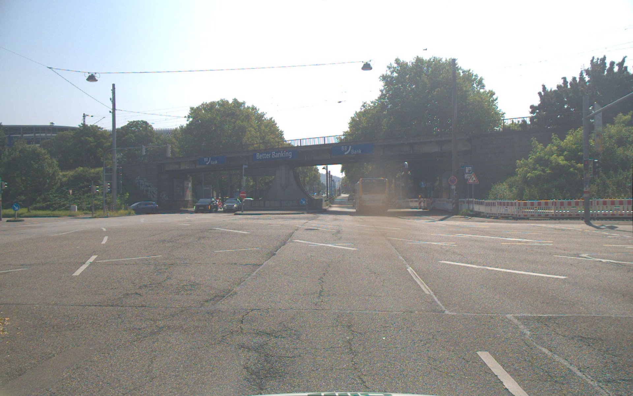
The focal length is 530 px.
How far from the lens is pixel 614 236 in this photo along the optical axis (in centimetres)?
1805

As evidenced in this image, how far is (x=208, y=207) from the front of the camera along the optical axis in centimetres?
5876

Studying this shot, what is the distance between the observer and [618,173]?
3278 cm

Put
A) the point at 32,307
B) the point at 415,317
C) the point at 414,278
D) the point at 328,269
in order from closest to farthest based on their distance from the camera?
the point at 415,317 → the point at 32,307 → the point at 414,278 → the point at 328,269

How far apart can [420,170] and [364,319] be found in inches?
2873

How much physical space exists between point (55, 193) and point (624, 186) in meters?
67.9

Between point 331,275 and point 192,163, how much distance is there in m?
61.3

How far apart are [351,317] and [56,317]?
3754 mm

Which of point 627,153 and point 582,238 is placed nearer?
point 582,238

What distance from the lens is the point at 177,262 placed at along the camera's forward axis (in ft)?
38.9

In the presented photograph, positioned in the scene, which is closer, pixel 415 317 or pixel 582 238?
pixel 415 317

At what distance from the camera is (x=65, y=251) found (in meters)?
14.2

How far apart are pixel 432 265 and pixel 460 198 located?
1266 inches

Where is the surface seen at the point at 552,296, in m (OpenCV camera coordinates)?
(3.46, 1.46, 7.99)

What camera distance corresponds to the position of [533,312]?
23.0 feet

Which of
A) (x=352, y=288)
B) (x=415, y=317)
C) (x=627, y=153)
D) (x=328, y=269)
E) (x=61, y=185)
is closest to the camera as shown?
(x=415, y=317)

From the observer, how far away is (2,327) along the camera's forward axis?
6.10m

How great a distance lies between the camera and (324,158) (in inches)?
2233

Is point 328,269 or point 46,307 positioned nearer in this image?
point 46,307

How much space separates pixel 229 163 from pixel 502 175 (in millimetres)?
33954

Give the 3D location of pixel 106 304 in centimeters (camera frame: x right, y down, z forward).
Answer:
(-307, 148, 759)

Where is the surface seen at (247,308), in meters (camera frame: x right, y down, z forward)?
(-1.03, 1.50, 7.37)

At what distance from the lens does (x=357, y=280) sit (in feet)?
30.6
